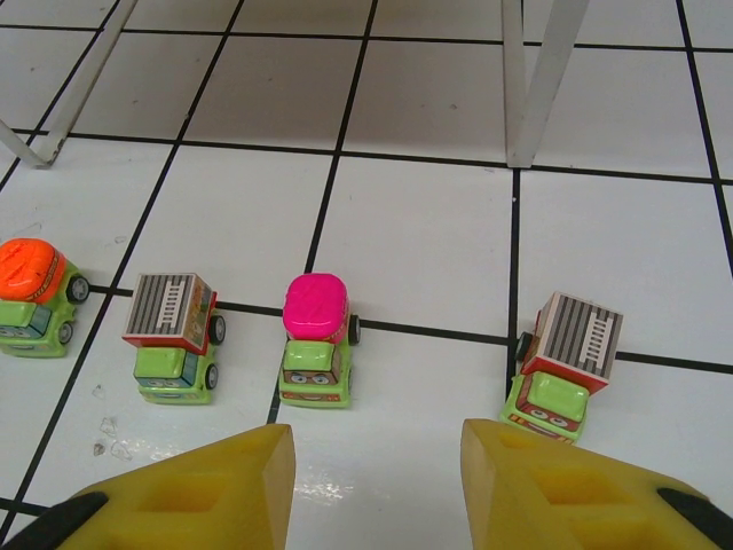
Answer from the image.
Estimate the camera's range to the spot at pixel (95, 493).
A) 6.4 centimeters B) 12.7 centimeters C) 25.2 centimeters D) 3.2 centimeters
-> A
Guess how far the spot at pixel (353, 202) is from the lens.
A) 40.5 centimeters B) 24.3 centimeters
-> B
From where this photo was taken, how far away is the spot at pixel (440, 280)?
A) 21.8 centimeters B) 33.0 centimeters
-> A
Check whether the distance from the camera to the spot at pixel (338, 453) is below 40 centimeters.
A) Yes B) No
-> A
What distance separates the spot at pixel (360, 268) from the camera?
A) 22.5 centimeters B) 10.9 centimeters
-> A
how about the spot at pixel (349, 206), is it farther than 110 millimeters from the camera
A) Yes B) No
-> A
